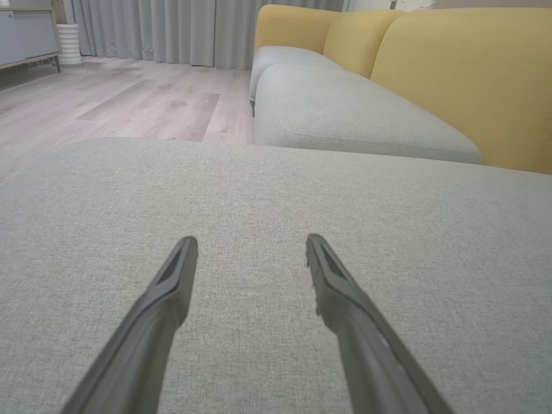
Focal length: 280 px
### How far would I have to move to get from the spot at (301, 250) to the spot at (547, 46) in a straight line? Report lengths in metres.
About 0.852 m apart.

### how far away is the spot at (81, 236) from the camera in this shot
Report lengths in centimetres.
23.5 cm from the camera.

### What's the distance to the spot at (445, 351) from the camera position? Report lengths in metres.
Roughly 0.199 m.

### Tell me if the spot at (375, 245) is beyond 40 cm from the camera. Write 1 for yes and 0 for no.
0

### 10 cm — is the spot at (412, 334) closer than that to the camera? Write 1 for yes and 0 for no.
0

